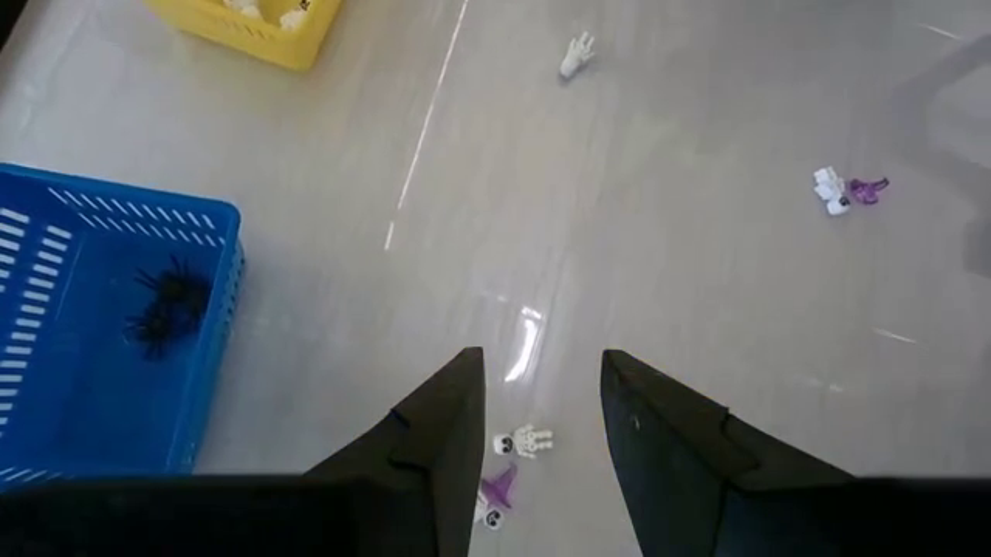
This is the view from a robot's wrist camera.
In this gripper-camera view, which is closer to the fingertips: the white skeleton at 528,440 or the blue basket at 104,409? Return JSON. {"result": "white skeleton"}
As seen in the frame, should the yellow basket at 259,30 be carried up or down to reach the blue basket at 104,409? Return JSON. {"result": "down"}
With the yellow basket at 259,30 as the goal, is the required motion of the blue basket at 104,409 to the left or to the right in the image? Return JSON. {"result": "right"}
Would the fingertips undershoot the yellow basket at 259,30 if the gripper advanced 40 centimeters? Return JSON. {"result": false}
